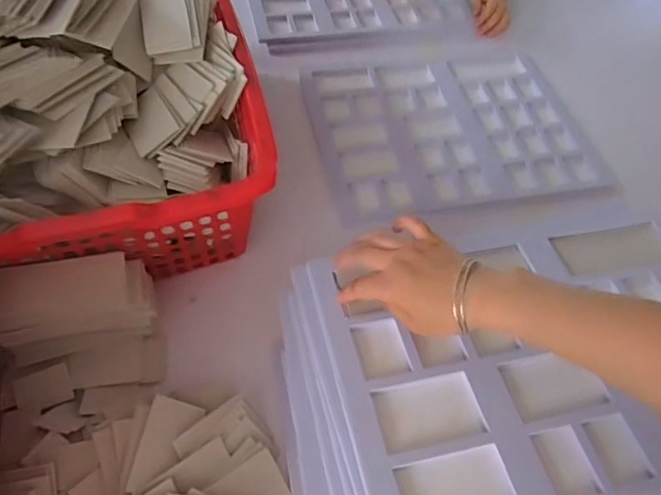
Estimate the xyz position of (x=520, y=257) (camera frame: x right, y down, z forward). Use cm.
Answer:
(20.4, 1.0, 55.7)

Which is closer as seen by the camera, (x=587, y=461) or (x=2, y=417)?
(x=587, y=461)

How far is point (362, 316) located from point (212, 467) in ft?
0.653

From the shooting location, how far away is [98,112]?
0.544 meters

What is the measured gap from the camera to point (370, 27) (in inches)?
37.86

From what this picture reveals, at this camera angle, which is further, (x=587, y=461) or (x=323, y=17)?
(x=323, y=17)

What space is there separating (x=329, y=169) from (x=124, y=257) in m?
0.344

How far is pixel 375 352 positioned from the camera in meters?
0.488

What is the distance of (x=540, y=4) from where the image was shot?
1.349 metres

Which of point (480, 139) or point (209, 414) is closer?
point (209, 414)

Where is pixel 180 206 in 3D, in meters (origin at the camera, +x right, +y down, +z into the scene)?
(-0.141, -0.039, 0.485)

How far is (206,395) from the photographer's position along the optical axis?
0.536 m

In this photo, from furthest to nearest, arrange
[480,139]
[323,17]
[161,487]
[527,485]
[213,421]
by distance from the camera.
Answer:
[323,17] → [480,139] → [213,421] → [161,487] → [527,485]

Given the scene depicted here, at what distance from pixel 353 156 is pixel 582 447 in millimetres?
499

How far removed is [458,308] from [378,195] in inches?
14.04

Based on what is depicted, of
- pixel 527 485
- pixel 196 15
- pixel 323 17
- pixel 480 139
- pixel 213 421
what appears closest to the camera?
pixel 527 485

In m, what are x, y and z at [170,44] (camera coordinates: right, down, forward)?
(-0.187, -0.237, 0.605)

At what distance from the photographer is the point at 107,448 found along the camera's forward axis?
47.8 centimetres

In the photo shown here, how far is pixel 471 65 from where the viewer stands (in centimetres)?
92.7

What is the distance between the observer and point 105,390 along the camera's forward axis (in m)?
0.543

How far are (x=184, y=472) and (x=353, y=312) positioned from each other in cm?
21.4

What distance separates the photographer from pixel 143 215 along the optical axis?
0.472 m

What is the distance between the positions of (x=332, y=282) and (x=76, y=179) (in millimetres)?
274
